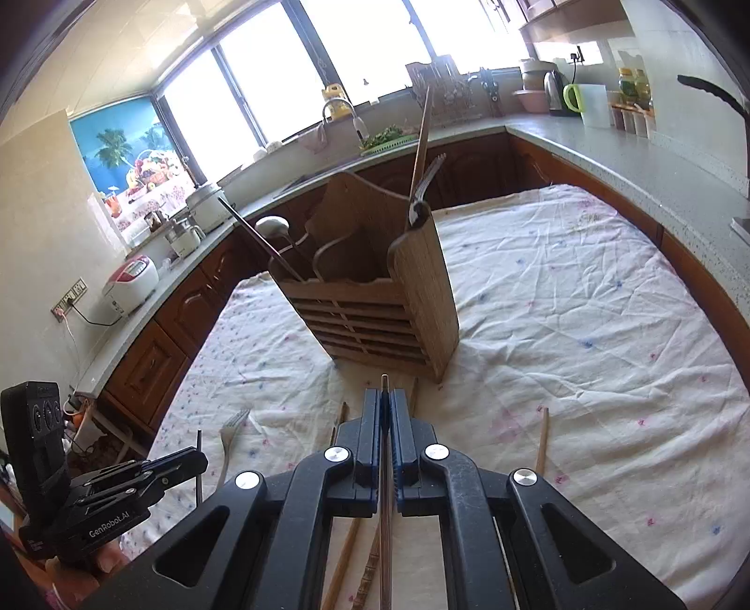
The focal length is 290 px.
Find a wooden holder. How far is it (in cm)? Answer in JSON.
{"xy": [373, 297], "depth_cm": 21.1}
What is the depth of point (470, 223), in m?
0.445
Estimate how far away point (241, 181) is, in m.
1.724
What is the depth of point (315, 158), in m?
1.569
